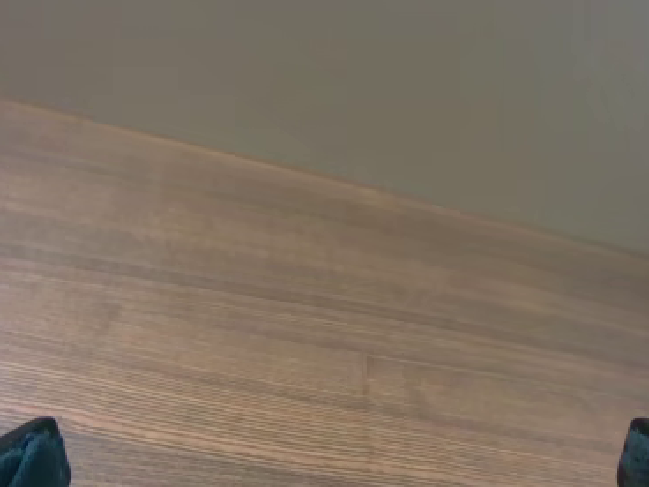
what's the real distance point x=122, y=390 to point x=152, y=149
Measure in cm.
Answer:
31.2cm.
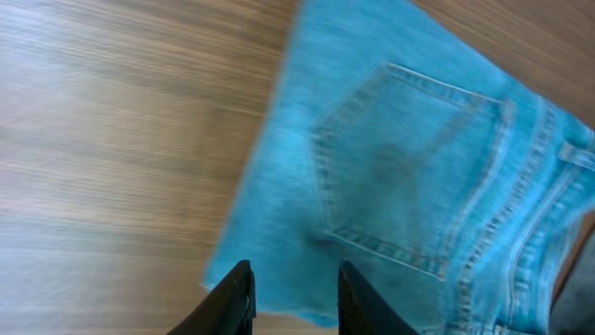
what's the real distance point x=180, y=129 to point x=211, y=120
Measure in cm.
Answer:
2.1cm.
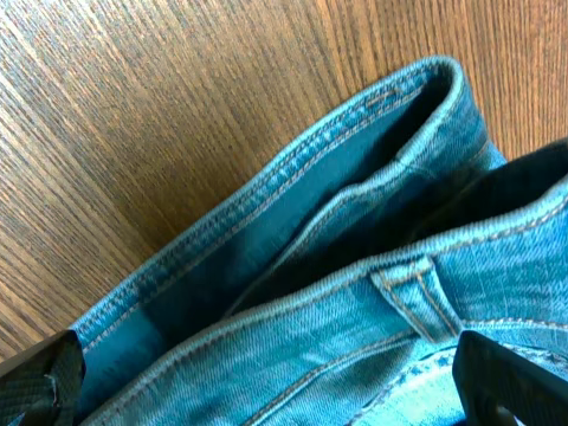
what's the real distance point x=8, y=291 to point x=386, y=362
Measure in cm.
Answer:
11.7cm.
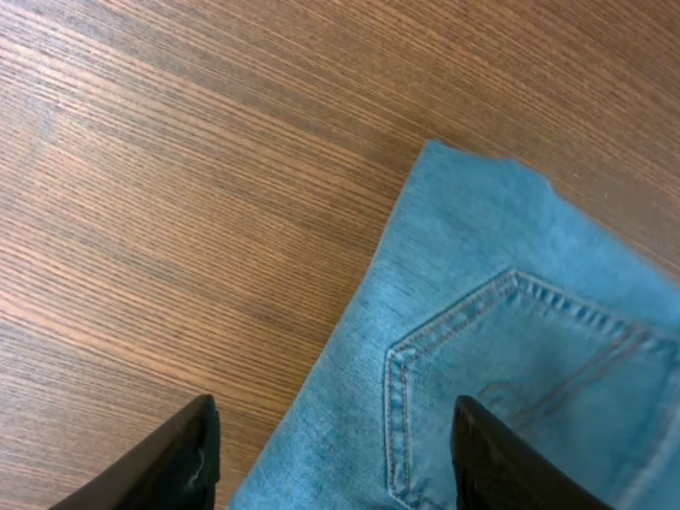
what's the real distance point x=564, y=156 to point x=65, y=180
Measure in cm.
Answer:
24.2cm.
